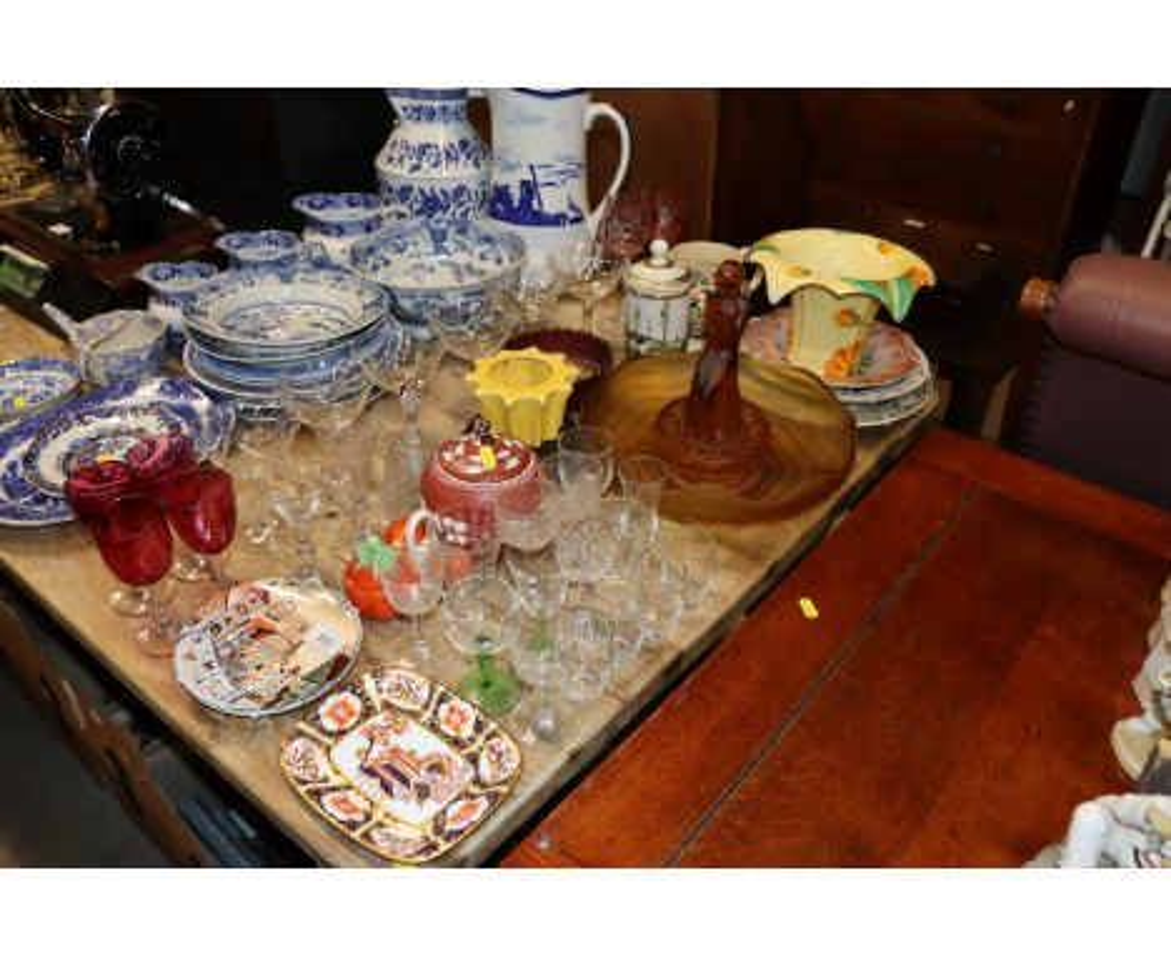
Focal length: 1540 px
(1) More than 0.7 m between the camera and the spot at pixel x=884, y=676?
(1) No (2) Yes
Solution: (2) Yes
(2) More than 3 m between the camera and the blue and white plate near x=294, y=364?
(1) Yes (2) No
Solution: (2) No
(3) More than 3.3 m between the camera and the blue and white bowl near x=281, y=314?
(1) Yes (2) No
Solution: (2) No
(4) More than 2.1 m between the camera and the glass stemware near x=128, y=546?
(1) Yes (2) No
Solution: (2) No
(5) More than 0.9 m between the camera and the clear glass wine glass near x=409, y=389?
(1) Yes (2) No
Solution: (1) Yes
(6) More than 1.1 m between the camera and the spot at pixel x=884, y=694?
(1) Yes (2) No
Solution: (1) Yes
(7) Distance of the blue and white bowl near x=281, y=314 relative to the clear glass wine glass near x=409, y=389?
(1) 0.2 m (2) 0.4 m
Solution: (1) 0.2 m
